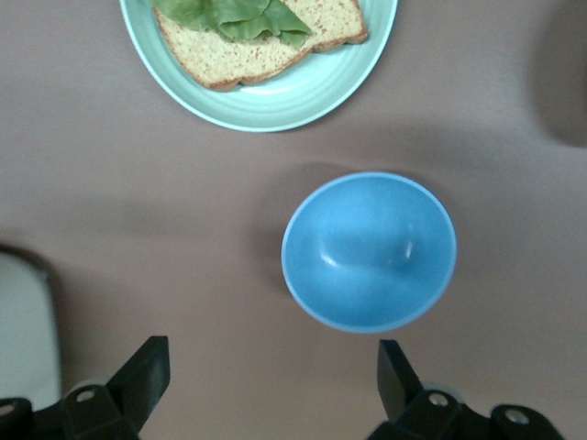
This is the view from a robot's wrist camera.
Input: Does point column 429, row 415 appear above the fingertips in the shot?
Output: No.
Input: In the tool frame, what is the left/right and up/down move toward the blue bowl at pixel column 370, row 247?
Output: Correction is 7.8cm to the right and 2.6cm up.
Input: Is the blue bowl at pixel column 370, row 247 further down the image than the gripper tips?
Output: No.
